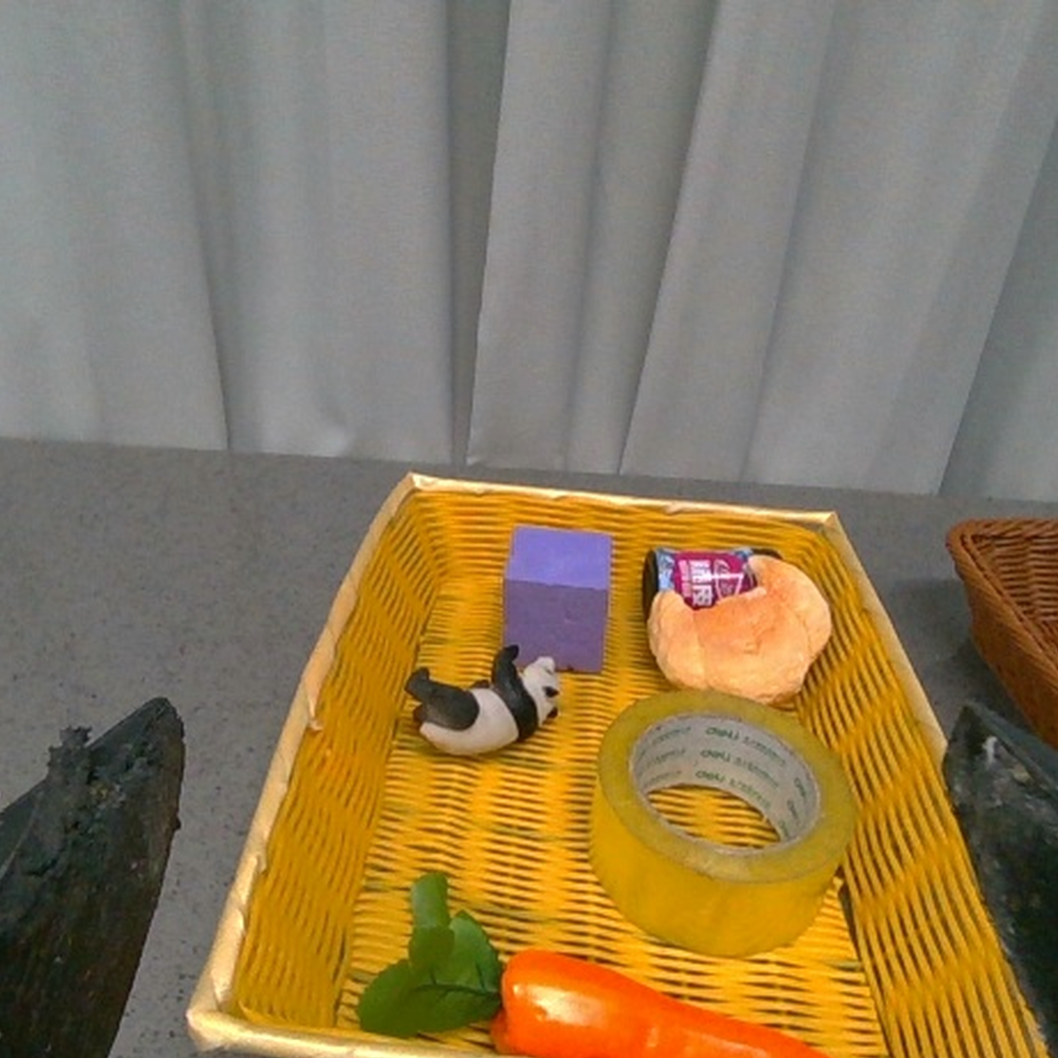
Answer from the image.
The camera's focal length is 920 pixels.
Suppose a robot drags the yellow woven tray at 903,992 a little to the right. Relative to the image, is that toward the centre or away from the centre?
away from the centre
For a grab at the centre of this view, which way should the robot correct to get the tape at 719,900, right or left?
right
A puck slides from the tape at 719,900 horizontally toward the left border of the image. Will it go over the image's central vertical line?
yes
